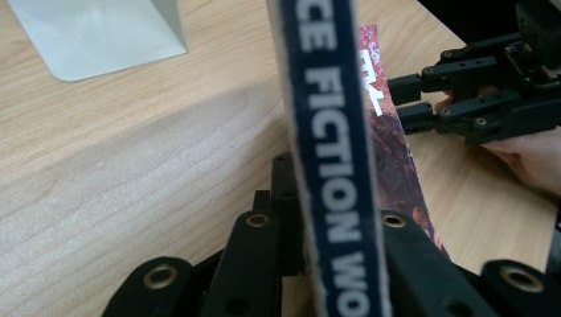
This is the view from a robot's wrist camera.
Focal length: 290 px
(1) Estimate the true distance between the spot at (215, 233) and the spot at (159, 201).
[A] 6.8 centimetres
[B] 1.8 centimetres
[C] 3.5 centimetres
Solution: [C] 3.5 centimetres
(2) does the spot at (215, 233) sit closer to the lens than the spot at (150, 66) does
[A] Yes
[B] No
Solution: [A] Yes
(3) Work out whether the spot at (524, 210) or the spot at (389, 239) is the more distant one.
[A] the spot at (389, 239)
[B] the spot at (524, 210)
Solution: [B] the spot at (524, 210)
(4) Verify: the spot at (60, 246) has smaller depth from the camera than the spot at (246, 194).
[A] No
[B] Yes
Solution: [B] Yes
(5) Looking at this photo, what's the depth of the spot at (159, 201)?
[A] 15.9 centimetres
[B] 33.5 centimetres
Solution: [A] 15.9 centimetres
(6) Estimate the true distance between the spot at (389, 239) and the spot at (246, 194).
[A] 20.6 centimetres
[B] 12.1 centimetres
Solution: [B] 12.1 centimetres
